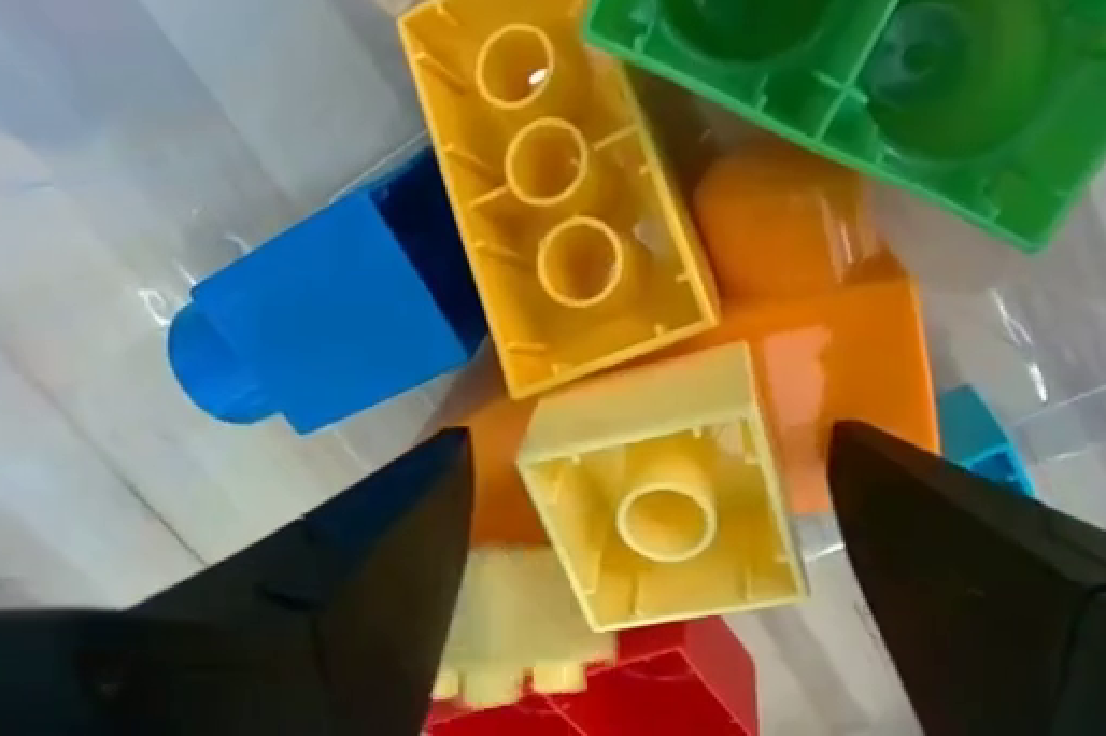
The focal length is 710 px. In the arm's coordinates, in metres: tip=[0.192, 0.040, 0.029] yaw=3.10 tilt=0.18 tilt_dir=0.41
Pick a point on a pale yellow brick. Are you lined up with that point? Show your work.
Pale yellow brick: at (657, 508)
Where the gripper would land: (669, 465)
Error right in the image ~ -0.001 m
Error up in the image ~ 0.001 m
Image right, in the arm's axes = (cos(yaw), sin(yaw)) = (cos(3.10), sin(3.10)) = (-0.999, 0.042)
Image up, in the arm's axes = (-sin(yaw), cos(yaw)) = (-0.042, -0.999)
Move = error right * image right + error up * image up = -0.001 * (-0.999, 0.042) + 0.001 * (-0.042, -0.999) = (0.001, -0.001) m
Target = tip + move = (0.192, 0.040) + (0.001, -0.001) = (0.193, 0.039) m
Length of the move = sqrt(0.001**2 + (-0.001)**2) = 0.001 m
Lined up (within 0.02 m)? 0.001 < 0.02, so yes
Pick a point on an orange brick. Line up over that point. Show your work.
Orange brick: at (831, 315)
Where the gripper would land: (669, 465)
Error right in the image ~ 0.022 m
Error up in the image ~ 0.023 m
Image right, in the arm's axes = (cos(yaw), sin(yaw)) = (cos(3.10), sin(3.10)) = (-0.999, 0.042)
Image up, in the arm's axes = (-sin(yaw), cos(yaw)) = (-0.042, -0.999)
Move = error right * image right + error up * image up = 0.022 * (-0.999, 0.042) + 0.023 * (-0.042, -0.999) = (-0.023, -0.022) m
Target = tip + move = (0.192, 0.040) + (-0.023, -0.022) = (0.169, 0.018) m
Length of the move = sqrt((-0.023)**2 + (-0.022)**2) = 0.032 m
Lined up before the move (within 0.02 m)? 0.032 >= 0.02, so no
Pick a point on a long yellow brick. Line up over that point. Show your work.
Long yellow brick: at (558, 166)
Where the gripper would land: (669, 465)
Error right in the image ~ -0.020 m
Error up in the image ~ 0.043 m
Image right, in the arm's axes = (cos(yaw), sin(yaw)) = (cos(3.10), sin(3.10)) = (-0.999, 0.042)
Image up, in the arm's axes = (-sin(yaw), cos(yaw)) = (-0.042, -0.999)
Move = error right * image right + error up * image up = -0.020 * (-0.999, 0.042) + 0.043 * (-0.042, -0.999) = (0.018, -0.044) m
Target = tip + move = (0.192, 0.040) + (0.018, -0.044) = (0.210, -0.004) m
Length of the move = sqrt(0.018**2 + (-0.044)**2) = 0.048 m
Lined up before the move (within 0.02 m)? 0.048 >= 0.02, so no
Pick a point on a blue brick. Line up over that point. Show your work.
Blue brick: at (315, 315)
Where the gripper would land: (669, 465)
Error right in the image ~ -0.057 m
Error up in the image ~ 0.021 m
Image right, in the arm's axes = (cos(yaw), sin(yaw)) = (cos(3.10), sin(3.10)) = (-0.999, 0.042)
Image up, in the arm's axes = (-sin(yaw), cos(yaw)) = (-0.042, -0.999)
Move = error right * image right + error up * image up = -0.057 * (-0.999, 0.042) + 0.021 * (-0.042, -0.999) = (0.056, -0.023) m
Target = tip + move = (0.192, 0.040) + (0.056, -0.023) = (0.248, 0.017) m
Length of the move = sqrt(0.056**2 + (-0.023)**2) = 0.061 m
Lined up before the move (within 0.02 m)? 0.061 >= 0.02, so no
